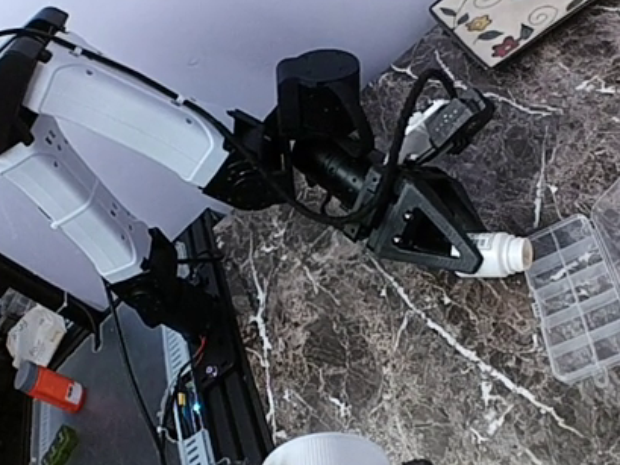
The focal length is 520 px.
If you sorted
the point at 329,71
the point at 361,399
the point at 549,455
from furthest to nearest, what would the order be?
the point at 361,399
the point at 329,71
the point at 549,455

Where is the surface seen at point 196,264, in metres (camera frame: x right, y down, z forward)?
(-0.160, 0.045, 0.722)

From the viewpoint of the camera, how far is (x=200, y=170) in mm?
437

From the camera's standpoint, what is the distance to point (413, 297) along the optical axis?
0.472 meters

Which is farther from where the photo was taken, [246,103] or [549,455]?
[246,103]

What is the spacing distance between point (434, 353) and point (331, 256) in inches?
7.23

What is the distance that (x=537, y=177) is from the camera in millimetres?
447

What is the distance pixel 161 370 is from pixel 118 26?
45.6 cm

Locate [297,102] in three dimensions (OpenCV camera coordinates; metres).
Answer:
(-0.010, -0.105, 0.411)

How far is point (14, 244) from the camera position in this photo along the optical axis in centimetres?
73.3

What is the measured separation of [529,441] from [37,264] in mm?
748

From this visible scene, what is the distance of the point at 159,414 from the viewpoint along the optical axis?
2.016 ft

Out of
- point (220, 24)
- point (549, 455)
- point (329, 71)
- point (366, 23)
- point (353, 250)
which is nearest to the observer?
point (549, 455)

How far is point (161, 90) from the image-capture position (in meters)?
0.417

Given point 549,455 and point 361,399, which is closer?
point 549,455

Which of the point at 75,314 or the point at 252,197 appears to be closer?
the point at 252,197

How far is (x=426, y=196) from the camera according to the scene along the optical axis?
1.237ft

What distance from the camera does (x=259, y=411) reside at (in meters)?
0.519

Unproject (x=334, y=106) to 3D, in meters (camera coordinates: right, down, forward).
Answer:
(0.019, -0.101, 0.410)

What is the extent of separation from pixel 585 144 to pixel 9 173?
52.5 cm

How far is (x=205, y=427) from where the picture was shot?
1.814 feet

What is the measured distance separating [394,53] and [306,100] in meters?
0.393

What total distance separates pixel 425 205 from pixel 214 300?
1.173 ft
